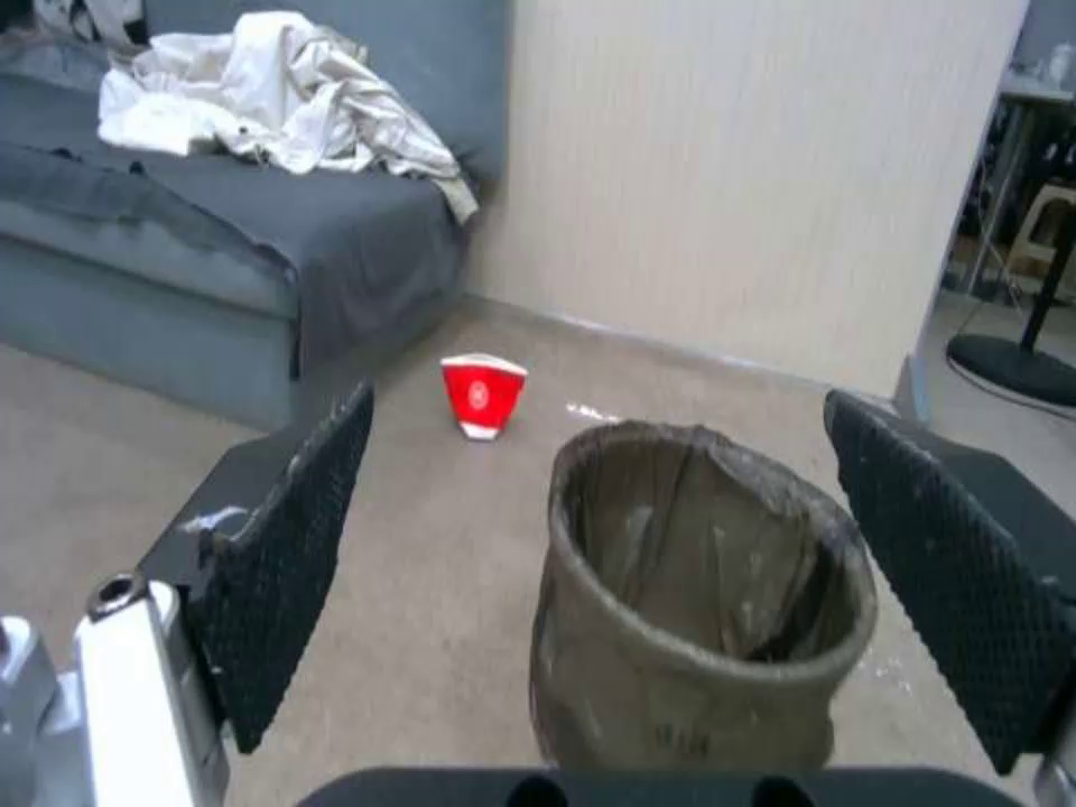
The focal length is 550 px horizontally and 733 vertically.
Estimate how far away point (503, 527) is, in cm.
84.1
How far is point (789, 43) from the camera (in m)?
1.283
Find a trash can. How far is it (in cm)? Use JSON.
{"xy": [707, 606], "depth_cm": 55.9}
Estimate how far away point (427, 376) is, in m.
1.197
